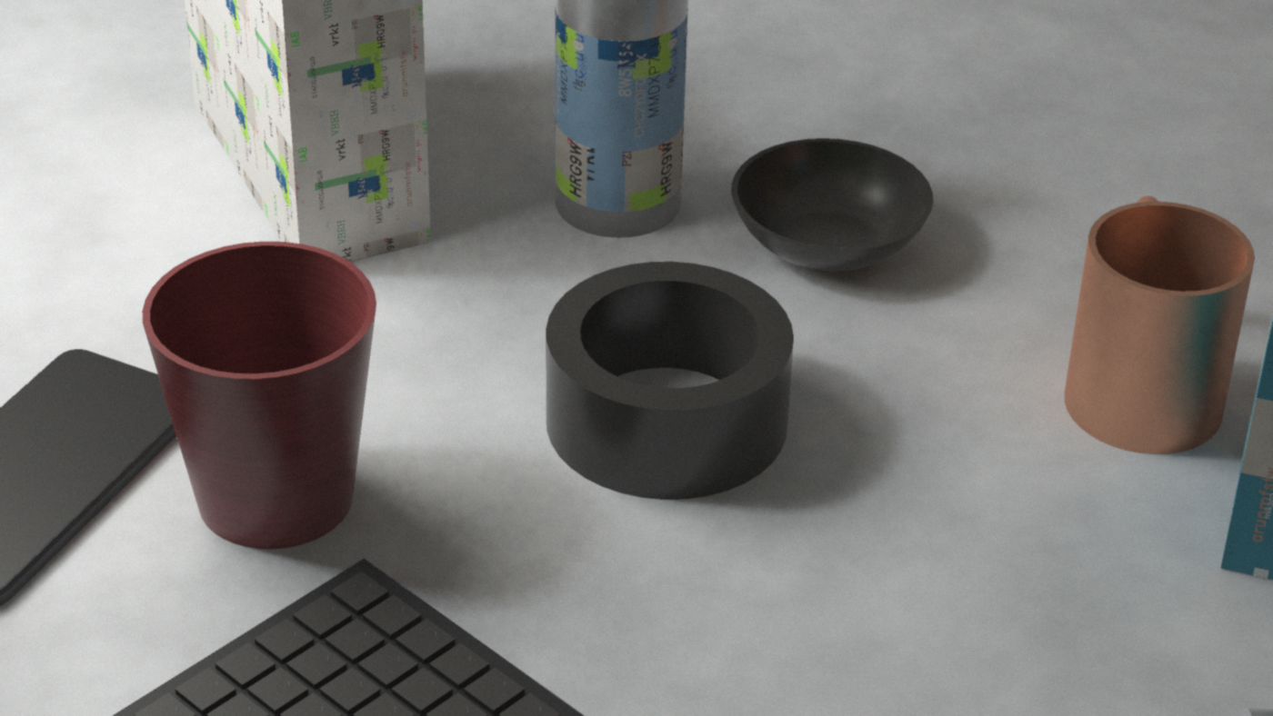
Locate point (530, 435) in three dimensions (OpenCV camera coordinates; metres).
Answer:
(-0.046, 0.033, 1.113)

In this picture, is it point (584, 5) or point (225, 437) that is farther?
point (584, 5)

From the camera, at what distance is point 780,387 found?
1081 millimetres

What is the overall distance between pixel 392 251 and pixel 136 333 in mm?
129

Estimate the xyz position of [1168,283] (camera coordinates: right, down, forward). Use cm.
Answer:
(23.4, -3.3, 113.6)

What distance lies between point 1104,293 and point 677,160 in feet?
0.79

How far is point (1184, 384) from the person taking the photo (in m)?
1.09

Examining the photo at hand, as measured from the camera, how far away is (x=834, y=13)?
1408 millimetres

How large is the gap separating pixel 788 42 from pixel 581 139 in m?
0.22

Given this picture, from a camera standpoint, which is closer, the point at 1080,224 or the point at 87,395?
the point at 87,395

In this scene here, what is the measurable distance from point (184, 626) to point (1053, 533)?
0.36 meters

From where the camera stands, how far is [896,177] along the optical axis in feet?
4.07

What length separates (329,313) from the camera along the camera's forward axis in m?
1.06

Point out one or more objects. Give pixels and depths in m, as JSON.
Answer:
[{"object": "mug", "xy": [1155, 338], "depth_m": 1.075}]

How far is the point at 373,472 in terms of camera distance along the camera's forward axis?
1.09m

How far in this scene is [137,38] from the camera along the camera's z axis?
54.00 inches

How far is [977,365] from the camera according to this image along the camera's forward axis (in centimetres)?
115.9

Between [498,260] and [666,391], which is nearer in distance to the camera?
[666,391]
